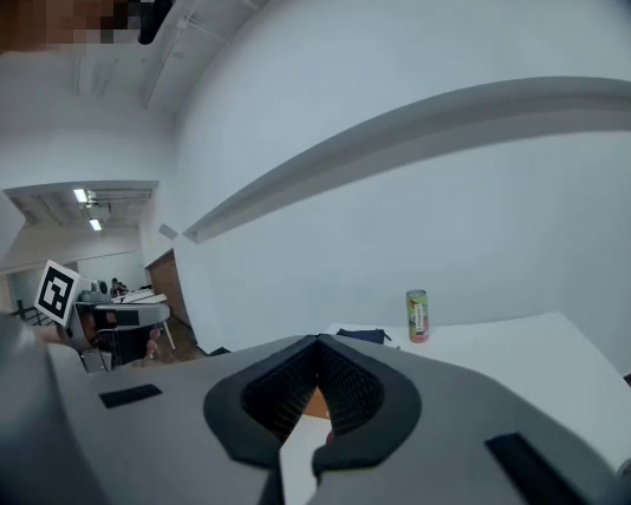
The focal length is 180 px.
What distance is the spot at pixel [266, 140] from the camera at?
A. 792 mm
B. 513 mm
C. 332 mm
A

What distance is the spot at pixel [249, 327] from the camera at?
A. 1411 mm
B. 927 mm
A

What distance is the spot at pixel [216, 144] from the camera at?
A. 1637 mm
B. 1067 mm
B

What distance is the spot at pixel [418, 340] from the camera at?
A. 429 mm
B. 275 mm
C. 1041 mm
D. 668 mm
A

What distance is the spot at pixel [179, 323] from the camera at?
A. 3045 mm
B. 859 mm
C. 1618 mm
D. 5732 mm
A

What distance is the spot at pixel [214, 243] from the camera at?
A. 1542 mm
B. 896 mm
A

